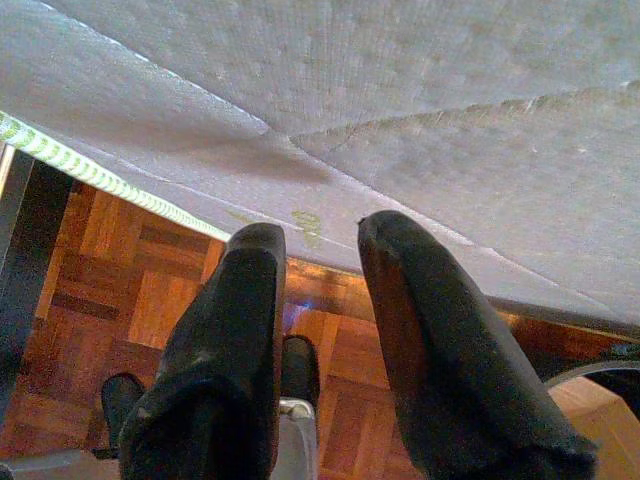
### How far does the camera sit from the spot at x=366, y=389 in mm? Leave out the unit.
685

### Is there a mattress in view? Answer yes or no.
yes

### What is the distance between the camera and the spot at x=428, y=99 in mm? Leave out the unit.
83

